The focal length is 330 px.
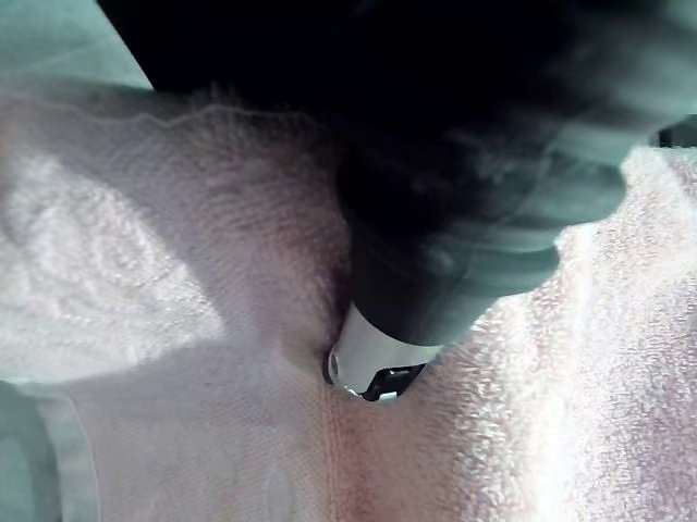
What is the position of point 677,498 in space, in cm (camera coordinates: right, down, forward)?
(9.9, 7.0, 9.9)

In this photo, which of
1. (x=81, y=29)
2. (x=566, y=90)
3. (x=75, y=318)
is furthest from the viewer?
(x=81, y=29)

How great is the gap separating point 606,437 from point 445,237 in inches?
4.02

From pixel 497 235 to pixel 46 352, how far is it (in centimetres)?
16.2

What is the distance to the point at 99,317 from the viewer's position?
122 mm

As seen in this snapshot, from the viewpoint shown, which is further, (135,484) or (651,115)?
(135,484)

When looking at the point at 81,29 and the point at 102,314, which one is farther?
the point at 81,29

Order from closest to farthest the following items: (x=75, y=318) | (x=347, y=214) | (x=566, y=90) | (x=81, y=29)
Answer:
1. (x=566, y=90)
2. (x=347, y=214)
3. (x=75, y=318)
4. (x=81, y=29)

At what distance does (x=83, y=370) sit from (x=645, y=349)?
0.211 m

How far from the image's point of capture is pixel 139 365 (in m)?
0.129

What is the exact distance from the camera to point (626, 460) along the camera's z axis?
112 millimetres

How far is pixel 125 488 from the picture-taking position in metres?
0.122

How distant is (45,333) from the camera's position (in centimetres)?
12.0

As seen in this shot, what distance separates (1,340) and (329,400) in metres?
0.119

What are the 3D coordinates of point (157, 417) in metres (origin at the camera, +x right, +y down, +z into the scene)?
(-0.080, 0.058, 0.132)

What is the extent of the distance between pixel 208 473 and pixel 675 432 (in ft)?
0.559

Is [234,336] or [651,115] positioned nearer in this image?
[651,115]

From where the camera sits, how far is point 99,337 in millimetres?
125

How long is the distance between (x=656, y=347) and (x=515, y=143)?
0.107m

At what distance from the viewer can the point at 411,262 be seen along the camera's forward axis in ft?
0.234

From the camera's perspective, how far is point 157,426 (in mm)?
131

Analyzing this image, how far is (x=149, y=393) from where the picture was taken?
132 millimetres

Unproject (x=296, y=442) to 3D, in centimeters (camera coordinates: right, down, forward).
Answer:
(-2.4, 6.7, 13.0)
